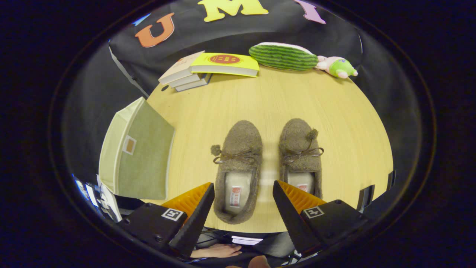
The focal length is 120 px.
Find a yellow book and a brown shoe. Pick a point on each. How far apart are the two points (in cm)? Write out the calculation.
Yellow book: pixel (227, 63), depth: about 38.7 cm
Brown shoe: pixel (238, 160), depth: about 21.0 cm
Gap across the image: about 38.1 cm
Depth gap = 38.7 - 21.0 = 17.7 cm
Straight-line distance = sqrt(gap across the image^2 + depth gap^2) = sqrt(38.1^2 + 17.7^2) = 42.0 cm
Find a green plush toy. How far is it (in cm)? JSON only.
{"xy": [281, 56], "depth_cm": 35.0}
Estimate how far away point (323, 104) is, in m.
0.299
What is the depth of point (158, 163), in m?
0.271
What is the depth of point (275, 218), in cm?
20.8
